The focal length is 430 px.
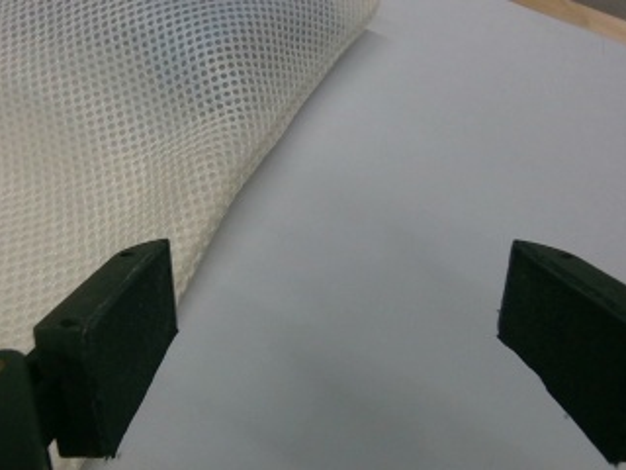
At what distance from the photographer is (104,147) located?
16.9cm

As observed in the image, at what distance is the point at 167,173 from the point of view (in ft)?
0.541

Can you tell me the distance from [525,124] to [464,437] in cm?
17.0

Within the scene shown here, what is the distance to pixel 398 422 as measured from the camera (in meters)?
0.137

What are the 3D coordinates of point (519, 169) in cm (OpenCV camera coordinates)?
(10.1, -3.2, 21.1)

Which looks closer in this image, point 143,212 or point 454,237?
point 143,212

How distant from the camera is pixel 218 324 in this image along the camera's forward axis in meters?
0.144

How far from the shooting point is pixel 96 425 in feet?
0.216

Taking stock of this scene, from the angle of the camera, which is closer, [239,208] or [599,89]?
[239,208]

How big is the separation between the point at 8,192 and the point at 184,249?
0.237 ft

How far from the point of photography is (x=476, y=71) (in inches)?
9.95

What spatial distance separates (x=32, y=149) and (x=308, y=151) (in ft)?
0.372

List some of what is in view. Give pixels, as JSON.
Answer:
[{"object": "mesh", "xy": [83, 147]}]

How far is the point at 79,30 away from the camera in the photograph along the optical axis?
17.8 cm

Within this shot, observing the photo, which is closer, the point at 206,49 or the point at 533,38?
the point at 206,49

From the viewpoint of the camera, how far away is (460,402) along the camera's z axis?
143mm

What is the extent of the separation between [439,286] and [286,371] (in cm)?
6.8

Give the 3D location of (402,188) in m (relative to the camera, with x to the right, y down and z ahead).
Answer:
(0.040, -0.021, 0.191)
